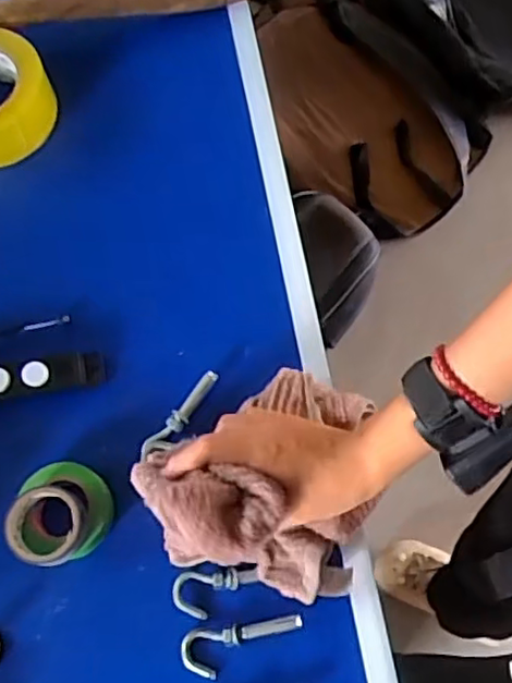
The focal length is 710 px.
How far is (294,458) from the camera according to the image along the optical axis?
458mm

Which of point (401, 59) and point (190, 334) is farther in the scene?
point (401, 59)

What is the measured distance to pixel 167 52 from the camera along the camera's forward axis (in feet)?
2.309

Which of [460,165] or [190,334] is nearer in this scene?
[190,334]

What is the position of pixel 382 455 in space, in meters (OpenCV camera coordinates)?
(0.081, 0.073, 0.453)

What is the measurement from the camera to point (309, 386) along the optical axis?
1.782 feet

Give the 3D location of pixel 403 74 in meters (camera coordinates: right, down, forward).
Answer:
(0.328, -0.591, 1.602)

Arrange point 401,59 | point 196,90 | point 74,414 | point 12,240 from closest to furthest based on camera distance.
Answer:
1. point 74,414
2. point 12,240
3. point 196,90
4. point 401,59

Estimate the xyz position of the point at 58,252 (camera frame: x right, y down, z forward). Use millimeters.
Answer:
(-172, -77, 629)

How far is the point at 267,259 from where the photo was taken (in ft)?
2.083

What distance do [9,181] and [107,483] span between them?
0.971 ft

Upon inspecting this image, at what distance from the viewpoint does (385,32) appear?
64.35 inches

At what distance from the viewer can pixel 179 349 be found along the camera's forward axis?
589mm

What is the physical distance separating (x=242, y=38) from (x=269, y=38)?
39.35 inches

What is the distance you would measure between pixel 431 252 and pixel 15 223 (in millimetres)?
1029

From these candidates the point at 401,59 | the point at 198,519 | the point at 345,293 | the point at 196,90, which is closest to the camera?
the point at 198,519

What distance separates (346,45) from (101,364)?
1.351 metres

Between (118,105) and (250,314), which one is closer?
(250,314)

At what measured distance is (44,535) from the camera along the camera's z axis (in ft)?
1.709

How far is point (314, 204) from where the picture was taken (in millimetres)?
1424

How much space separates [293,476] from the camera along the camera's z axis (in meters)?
0.458

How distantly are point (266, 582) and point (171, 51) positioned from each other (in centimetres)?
50.3

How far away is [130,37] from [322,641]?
572 mm
